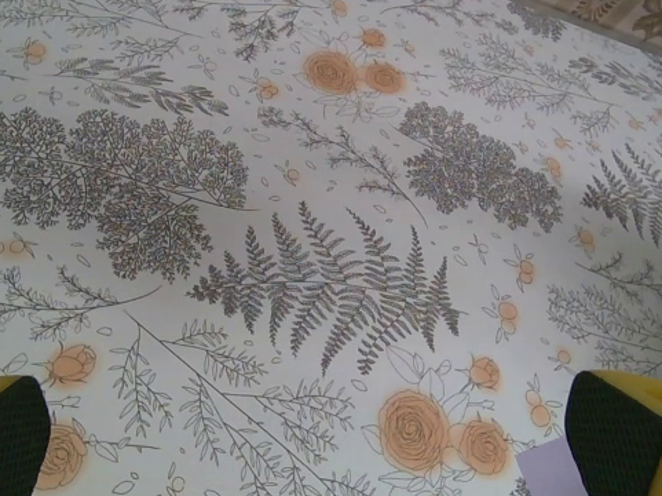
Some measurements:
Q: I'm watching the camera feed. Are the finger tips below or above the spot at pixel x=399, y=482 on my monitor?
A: Above.
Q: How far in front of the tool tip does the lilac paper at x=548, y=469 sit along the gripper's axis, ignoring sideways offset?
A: About 12.8 cm.
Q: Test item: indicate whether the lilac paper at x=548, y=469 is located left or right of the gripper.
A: Right.
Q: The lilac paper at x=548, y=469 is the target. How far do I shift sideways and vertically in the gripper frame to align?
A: Right: 13.5 cm and down: 18.5 cm.
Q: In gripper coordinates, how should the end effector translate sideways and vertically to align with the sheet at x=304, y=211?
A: Right: 0.3 cm and down: 7.6 cm.
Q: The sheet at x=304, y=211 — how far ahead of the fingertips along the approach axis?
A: About 22.1 cm.
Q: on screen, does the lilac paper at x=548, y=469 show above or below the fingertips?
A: Below.
